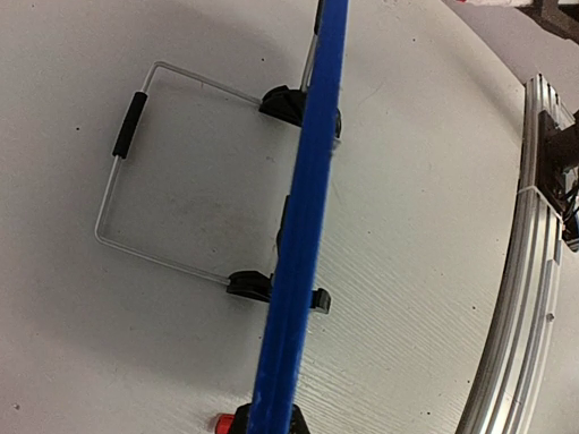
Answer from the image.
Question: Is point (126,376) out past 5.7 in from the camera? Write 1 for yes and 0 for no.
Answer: 1

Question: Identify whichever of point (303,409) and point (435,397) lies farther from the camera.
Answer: I think point (435,397).

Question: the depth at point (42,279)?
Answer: I'd say 8.3 in.

